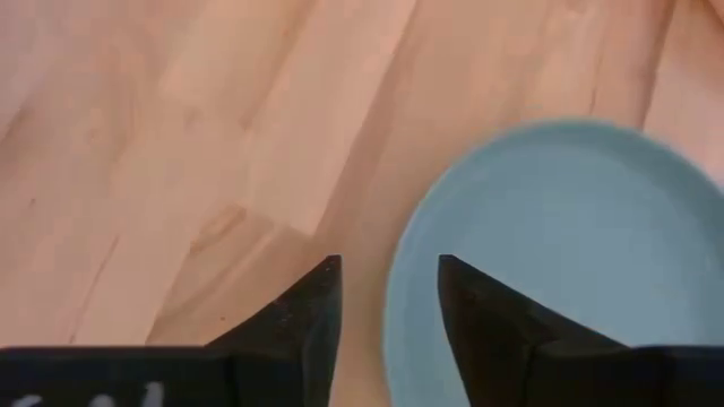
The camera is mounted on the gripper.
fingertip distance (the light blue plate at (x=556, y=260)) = 0.09m
